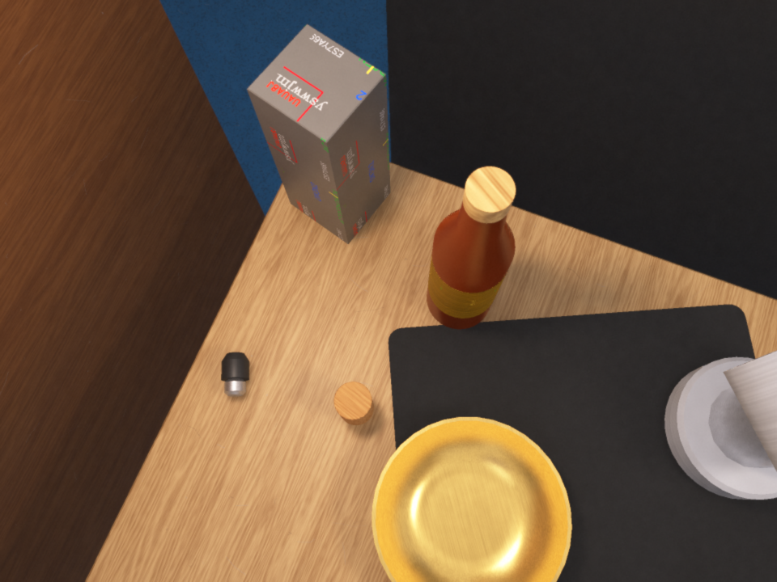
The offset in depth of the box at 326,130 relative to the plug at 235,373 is -12.4 centimeters.
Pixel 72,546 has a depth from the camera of 80.2 centimeters.
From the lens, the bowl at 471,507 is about 56.2 centimeters away.
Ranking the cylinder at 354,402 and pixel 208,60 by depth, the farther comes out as pixel 208,60.
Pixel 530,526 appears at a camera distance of 55.2 centimeters.
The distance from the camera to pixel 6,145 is 47.0 centimeters.
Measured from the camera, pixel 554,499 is 54.1 centimeters away.
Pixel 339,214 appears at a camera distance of 57.5 centimeters.
